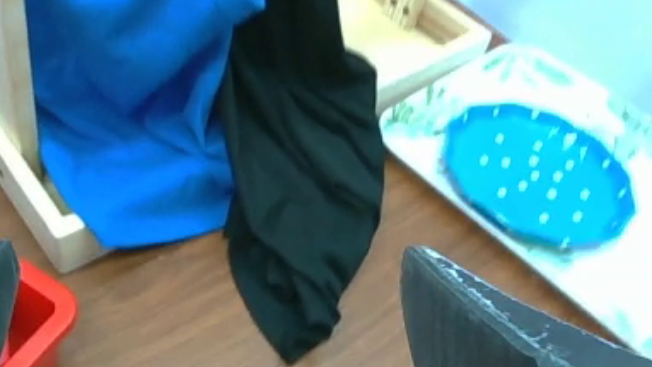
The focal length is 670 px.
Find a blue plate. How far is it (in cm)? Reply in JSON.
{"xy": [541, 176], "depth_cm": 67.6}
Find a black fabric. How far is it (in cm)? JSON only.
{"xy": [297, 96], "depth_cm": 59.6}
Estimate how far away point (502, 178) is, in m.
0.669
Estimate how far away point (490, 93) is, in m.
0.785
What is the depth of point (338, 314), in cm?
52.3
